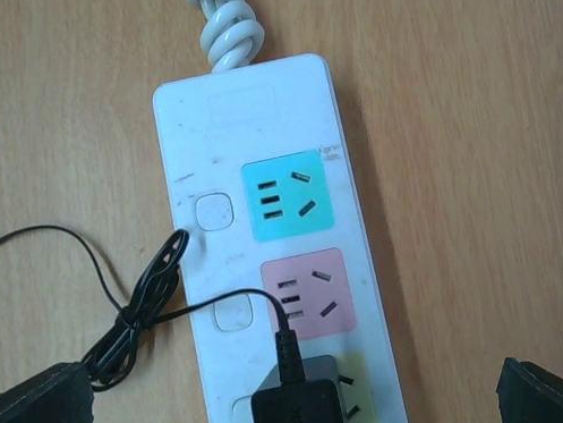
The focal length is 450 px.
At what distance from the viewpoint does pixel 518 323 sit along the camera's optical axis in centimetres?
20.2

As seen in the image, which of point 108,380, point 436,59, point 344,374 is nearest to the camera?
point 344,374

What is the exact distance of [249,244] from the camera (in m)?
0.183

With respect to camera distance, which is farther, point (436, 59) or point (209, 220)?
point (436, 59)

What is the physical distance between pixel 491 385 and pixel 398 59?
0.531 ft

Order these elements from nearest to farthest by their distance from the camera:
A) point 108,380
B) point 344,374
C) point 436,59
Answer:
point 344,374 < point 108,380 < point 436,59

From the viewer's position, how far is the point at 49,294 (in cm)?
21.5

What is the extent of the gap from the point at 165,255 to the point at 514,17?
206 mm

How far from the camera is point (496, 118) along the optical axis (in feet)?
0.711

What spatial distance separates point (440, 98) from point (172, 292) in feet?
0.514

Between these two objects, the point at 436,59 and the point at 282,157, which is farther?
the point at 436,59

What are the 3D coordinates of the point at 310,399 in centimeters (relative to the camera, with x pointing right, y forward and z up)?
(0.9, 12.6, -5.4)

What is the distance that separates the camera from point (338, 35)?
0.228 metres

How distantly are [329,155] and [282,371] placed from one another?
0.302ft

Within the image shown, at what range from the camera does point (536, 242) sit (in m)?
0.207

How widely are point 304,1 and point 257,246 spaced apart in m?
0.133

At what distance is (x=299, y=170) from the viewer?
18.7 centimetres

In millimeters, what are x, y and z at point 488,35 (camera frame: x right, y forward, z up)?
(104, 223, 88)

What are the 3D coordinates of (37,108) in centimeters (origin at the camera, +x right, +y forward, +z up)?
(-12.4, 23.0, 5.3)

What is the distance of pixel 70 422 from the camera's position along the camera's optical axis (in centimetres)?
8.6

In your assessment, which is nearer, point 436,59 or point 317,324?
point 317,324

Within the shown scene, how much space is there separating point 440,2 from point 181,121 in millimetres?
145

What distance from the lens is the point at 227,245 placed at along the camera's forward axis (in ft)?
0.603
